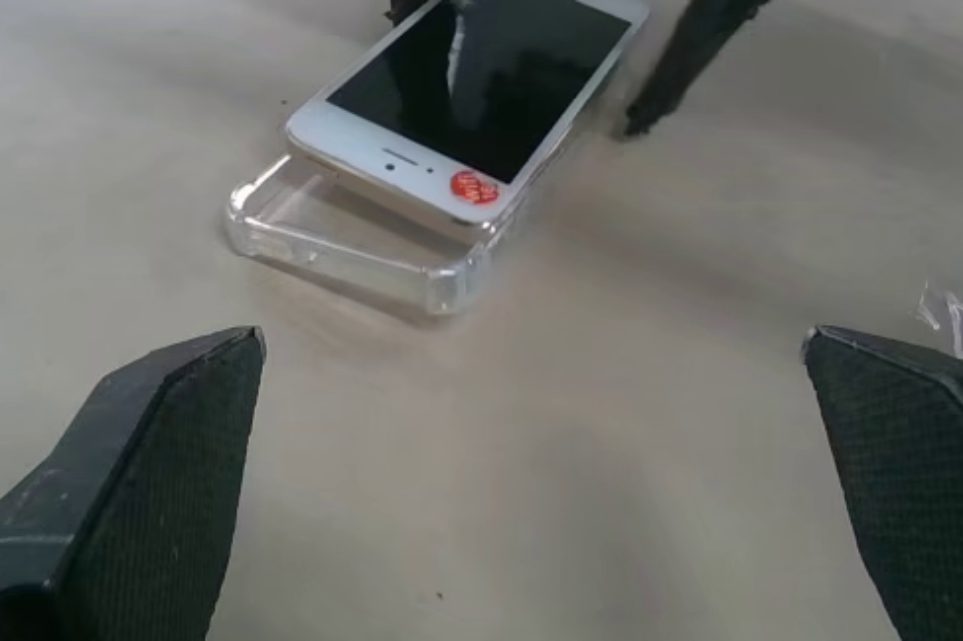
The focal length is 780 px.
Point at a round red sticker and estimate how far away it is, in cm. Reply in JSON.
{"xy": [468, 186], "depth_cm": 16.8}
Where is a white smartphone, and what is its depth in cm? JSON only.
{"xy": [401, 121], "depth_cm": 17.8}
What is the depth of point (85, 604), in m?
0.06
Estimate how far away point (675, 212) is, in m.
0.19
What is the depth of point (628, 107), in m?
0.21
